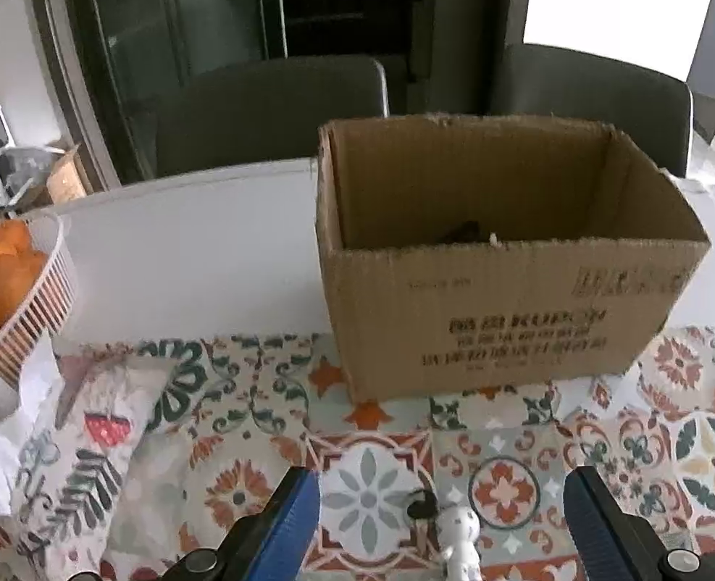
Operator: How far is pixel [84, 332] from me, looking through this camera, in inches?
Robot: around 16.2in
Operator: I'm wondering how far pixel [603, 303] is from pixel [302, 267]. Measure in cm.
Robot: around 28.1cm
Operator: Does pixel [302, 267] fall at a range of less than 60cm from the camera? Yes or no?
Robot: yes
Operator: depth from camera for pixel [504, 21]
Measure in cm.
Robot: around 111.0cm
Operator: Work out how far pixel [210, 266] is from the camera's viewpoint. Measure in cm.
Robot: around 45.2cm
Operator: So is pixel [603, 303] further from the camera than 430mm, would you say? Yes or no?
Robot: no
